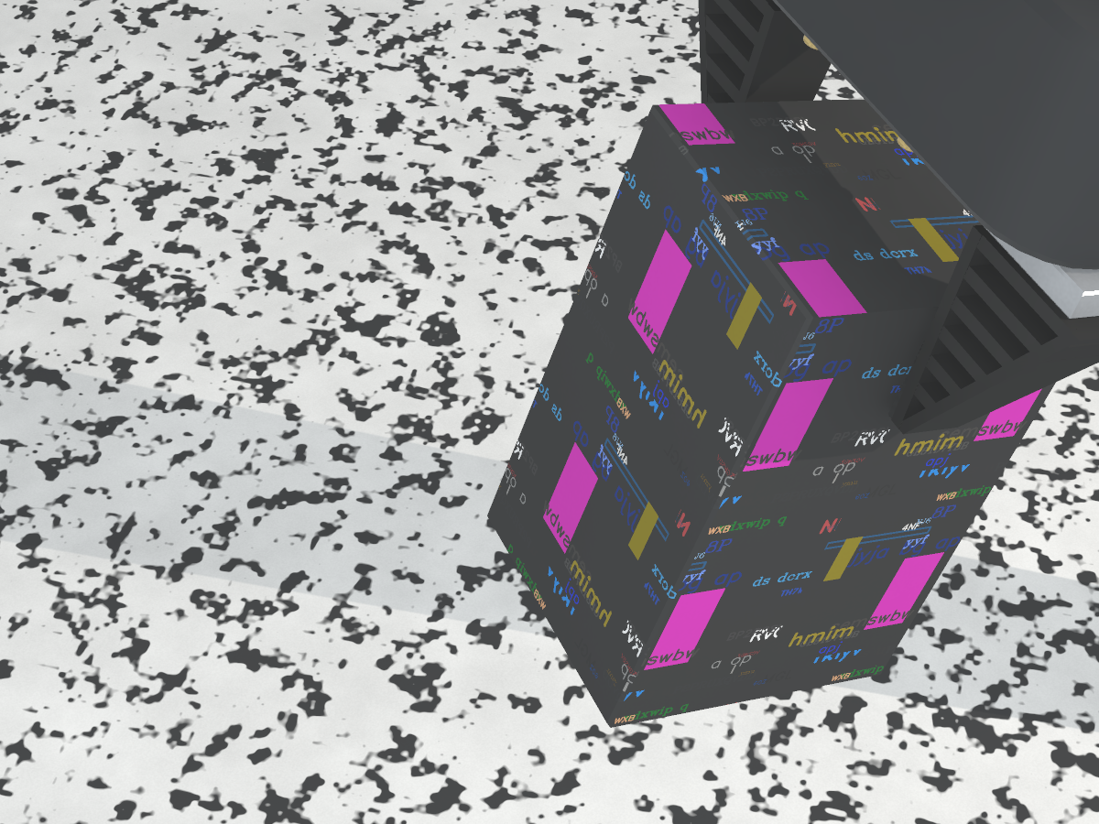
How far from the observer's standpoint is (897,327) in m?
0.417

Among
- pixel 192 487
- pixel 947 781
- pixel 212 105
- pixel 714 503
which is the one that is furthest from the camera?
pixel 212 105

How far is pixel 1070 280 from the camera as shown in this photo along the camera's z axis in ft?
1.267

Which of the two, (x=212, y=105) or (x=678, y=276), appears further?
(x=212, y=105)

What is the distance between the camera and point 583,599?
18.86 inches

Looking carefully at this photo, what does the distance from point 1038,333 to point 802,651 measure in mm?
120

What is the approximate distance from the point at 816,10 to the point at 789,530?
4.12 inches

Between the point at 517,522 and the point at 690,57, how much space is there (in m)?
0.718

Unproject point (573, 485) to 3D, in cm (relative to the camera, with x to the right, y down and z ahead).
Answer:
(0.5, 1.6, 47.8)

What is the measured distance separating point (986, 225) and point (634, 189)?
84mm

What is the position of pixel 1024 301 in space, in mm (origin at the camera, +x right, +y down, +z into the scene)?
(86, -20, 402)

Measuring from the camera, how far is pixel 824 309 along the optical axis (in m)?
0.406

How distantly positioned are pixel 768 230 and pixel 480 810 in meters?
0.441

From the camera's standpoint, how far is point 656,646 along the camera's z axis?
1.511 ft

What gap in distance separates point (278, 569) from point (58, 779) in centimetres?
13.0

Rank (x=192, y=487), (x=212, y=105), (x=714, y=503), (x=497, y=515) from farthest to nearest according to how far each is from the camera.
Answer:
(x=212, y=105), (x=192, y=487), (x=497, y=515), (x=714, y=503)

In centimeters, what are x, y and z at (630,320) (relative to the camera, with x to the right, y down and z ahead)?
(1.7, -1.9, 45.3)

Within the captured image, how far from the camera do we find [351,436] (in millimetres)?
963

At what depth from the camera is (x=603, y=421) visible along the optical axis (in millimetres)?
465

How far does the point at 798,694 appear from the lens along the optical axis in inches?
33.83

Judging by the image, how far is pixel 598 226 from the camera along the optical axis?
1073 mm

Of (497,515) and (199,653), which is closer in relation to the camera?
(497,515)
